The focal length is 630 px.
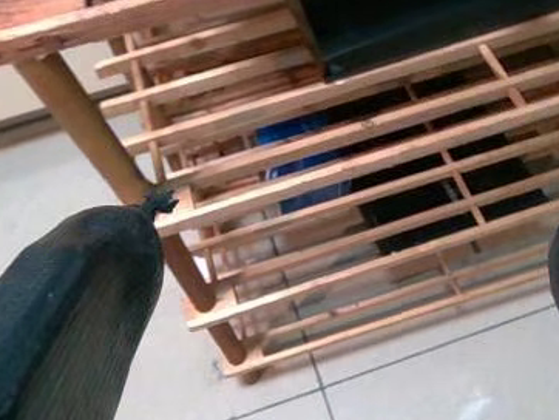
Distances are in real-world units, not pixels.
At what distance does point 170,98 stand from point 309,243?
39.4cm

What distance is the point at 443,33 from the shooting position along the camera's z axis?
1.387 feet

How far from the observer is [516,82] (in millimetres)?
456

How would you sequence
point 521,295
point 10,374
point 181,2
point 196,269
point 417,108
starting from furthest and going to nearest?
point 521,295 > point 196,269 > point 417,108 > point 181,2 > point 10,374

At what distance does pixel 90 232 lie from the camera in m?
0.08

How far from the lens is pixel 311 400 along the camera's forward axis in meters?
0.83

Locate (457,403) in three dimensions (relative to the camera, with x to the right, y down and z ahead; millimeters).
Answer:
(226, 244, 800)

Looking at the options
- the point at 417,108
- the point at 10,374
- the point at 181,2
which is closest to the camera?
the point at 10,374

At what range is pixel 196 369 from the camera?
0.88 meters

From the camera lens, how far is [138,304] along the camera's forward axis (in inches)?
3.68

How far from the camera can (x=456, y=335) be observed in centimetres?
83.8

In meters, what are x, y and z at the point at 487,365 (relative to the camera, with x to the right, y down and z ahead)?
(0.269, 0.200, 0.814)

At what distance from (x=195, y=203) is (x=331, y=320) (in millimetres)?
412

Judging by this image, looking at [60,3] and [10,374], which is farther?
[60,3]

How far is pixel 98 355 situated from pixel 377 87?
416 mm

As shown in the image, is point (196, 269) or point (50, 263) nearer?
point (50, 263)

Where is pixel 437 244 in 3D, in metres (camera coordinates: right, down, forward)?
(0.181, 0.039, 0.714)

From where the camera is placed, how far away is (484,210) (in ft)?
2.54

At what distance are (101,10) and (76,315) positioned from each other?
26.1 cm

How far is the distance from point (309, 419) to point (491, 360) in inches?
9.74

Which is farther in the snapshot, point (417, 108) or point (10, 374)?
point (417, 108)

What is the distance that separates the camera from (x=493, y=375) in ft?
2.65
